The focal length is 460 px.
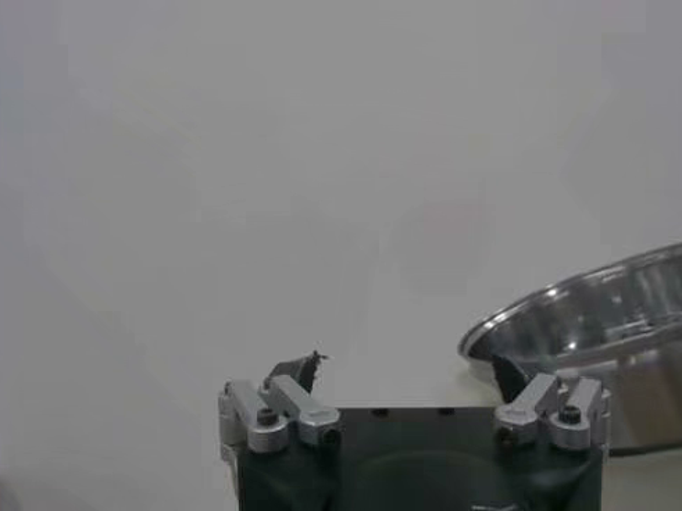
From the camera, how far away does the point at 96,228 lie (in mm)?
676

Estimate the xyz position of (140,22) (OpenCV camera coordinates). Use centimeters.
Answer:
(-28.4, -33.2, 68.3)

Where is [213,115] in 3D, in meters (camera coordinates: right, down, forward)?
(-0.186, -0.204, 0.692)

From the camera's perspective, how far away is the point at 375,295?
2.329 feet

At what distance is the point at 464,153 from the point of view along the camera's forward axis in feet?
2.409

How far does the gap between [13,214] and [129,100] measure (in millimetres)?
222

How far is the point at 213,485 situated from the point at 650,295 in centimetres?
64.1

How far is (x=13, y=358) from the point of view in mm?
664

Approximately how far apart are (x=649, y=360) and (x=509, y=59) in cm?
63.7

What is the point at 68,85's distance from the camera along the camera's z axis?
673 millimetres

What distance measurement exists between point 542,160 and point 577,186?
77mm

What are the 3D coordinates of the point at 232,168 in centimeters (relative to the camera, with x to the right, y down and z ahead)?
(-15.8, -12.8, 69.4)

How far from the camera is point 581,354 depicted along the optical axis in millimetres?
279

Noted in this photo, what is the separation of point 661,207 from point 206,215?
771 mm

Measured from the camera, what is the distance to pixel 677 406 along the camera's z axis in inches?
10.00

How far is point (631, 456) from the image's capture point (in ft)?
0.874

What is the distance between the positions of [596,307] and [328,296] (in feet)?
1.216

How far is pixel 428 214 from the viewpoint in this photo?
28.50 inches
